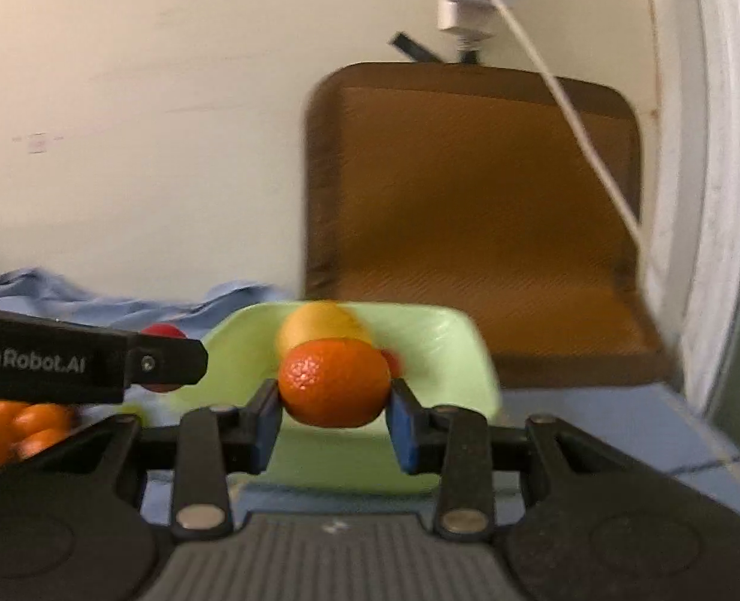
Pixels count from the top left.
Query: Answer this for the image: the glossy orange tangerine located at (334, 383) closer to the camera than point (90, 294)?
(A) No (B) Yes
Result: (B) Yes
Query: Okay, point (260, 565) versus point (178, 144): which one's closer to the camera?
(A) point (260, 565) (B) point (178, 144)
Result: (A) point (260, 565)
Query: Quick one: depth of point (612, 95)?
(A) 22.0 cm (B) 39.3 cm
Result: (B) 39.3 cm
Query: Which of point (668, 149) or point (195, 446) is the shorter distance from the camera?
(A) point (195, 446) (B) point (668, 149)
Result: (A) point (195, 446)
